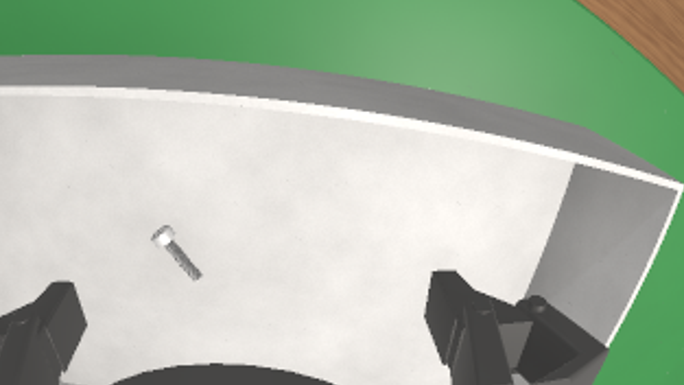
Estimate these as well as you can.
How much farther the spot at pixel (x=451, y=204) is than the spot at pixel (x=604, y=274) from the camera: 30 mm.
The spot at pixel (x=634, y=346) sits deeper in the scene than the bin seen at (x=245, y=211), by 68 mm.
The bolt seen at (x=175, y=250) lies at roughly 176 mm from the camera.
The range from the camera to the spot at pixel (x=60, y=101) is 152 mm.
